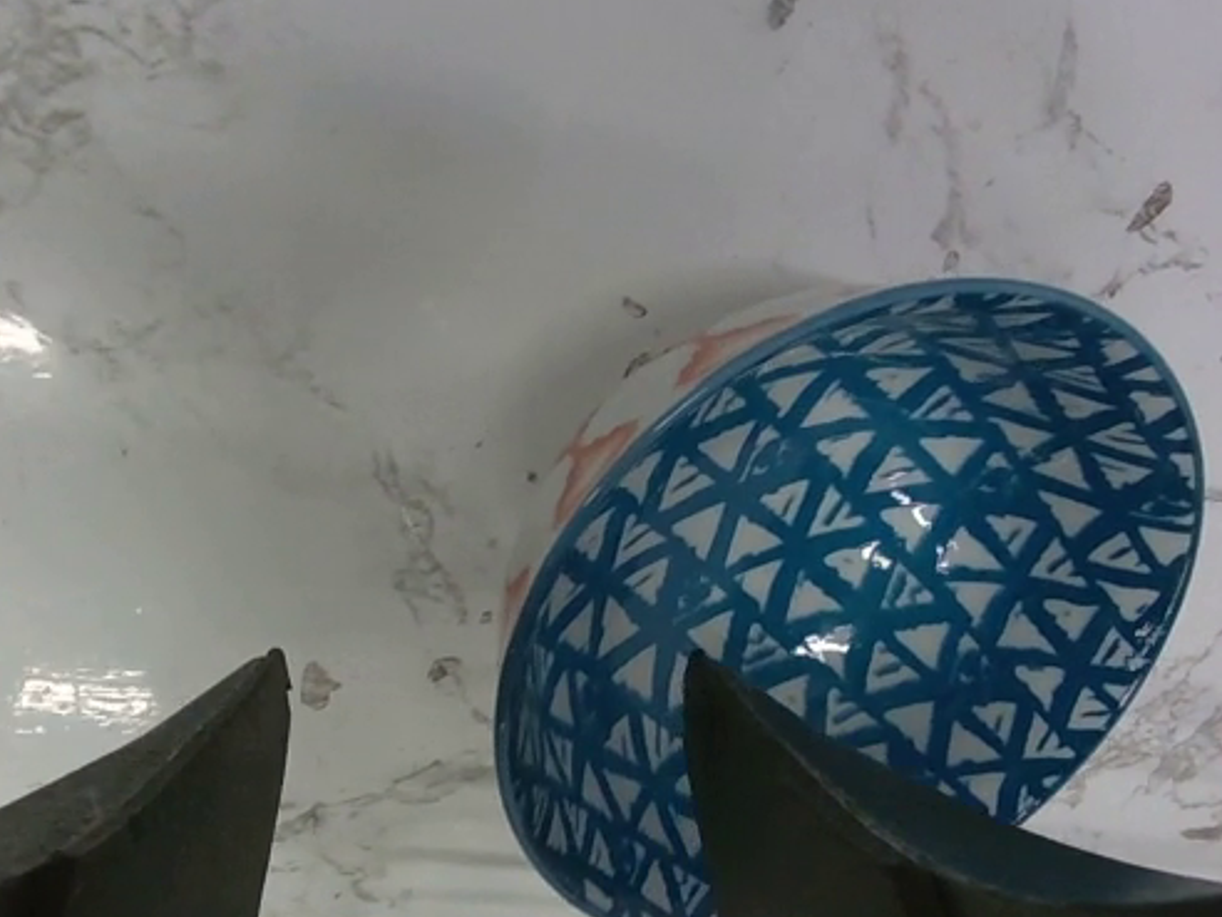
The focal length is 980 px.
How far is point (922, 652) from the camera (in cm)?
19.0
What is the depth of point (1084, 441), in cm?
15.3
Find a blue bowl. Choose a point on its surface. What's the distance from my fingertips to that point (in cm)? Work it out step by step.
Where the fingertips would meet: pixel (482, 685), depth ~ 14.9 cm
Blue bowl: pixel (915, 515), depth ~ 18.6 cm
Forward = object depth - fingertip depth = 18.6 - 14.9 = 3.7 cm
Right of the fingertips ~ 8.3 cm
Down from the fingertips ~ -2.7 cm
Total distance = sqrt(forward**2 + right**2 + down**2) = sqrt(3.7**2 + 8.3**2 + (-2.7)**2) = 9.5 cm
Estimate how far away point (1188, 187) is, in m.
0.190
